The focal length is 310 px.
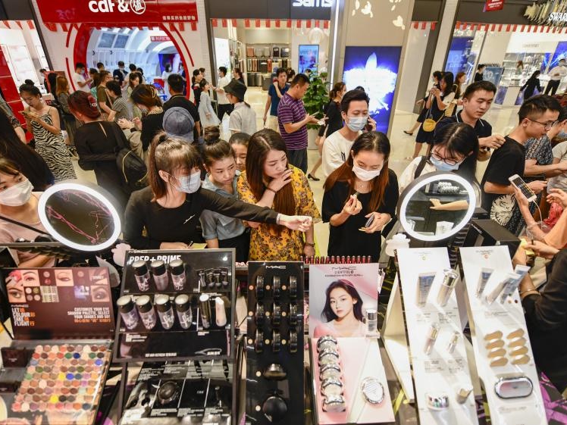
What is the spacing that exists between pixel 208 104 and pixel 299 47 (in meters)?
7.13

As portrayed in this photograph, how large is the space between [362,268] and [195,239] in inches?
42.3

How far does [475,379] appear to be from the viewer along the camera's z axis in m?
1.14

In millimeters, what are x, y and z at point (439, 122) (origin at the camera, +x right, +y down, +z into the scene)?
(1508, -873, 3045)

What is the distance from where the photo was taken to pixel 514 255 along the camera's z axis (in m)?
1.31

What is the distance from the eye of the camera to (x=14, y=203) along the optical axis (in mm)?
1558

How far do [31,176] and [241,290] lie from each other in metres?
2.25

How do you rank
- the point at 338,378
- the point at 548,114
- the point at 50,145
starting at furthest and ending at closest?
the point at 50,145
the point at 548,114
the point at 338,378

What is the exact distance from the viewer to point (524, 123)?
2.44 m

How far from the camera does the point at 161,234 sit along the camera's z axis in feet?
5.76

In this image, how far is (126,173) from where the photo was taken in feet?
10.3

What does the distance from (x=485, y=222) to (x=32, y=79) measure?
12883mm

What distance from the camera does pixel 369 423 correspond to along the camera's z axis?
1.08 m

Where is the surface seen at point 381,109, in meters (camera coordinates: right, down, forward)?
(1.59, -1.67, 5.08)

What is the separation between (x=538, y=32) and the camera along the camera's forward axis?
1103 cm

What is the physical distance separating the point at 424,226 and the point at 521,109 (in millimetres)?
2030

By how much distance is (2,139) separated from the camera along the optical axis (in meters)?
2.53

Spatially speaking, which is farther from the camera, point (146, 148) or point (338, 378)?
point (146, 148)

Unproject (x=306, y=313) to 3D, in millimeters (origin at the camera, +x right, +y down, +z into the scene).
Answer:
(98, 432, 1332)

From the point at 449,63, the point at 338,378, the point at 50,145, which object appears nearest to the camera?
the point at 338,378

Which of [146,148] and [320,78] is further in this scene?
[320,78]

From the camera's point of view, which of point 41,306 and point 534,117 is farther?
point 534,117

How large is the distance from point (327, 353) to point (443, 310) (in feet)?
1.58
